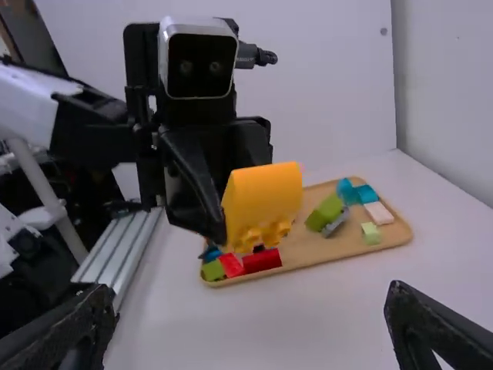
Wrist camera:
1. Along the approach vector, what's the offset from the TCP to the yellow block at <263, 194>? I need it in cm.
4.9 centimetres
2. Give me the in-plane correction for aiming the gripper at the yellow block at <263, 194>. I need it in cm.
right by 0.6 centimetres / up by 1.2 centimetres
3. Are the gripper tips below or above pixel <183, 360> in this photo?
above
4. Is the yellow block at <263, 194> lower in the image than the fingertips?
no
